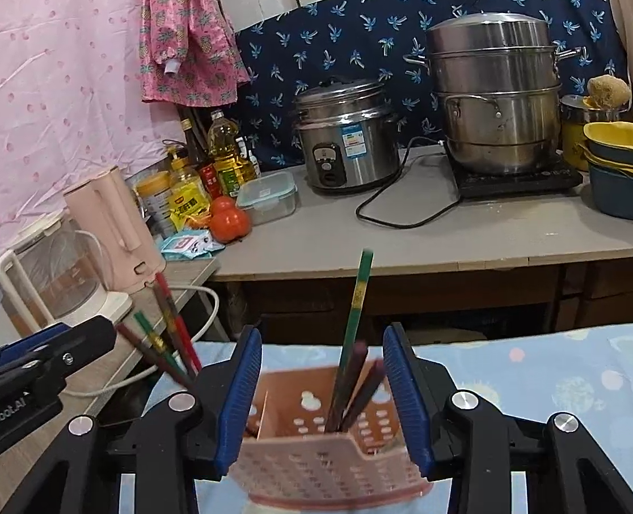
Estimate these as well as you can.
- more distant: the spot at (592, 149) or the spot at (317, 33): spot at (317, 33)
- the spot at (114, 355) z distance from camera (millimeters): 474
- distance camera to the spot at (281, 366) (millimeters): 469
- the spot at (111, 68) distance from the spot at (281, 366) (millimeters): 983
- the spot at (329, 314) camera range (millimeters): 798
